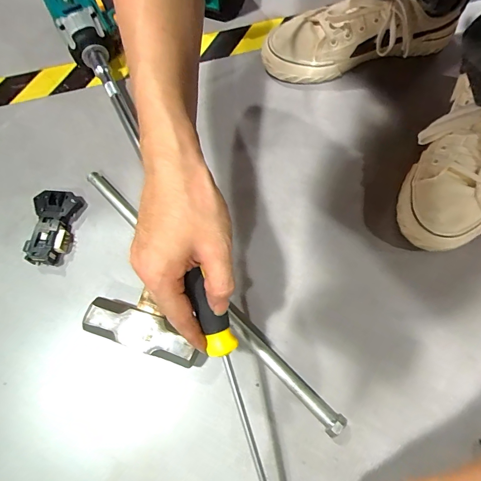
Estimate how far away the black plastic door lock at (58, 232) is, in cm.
38.9
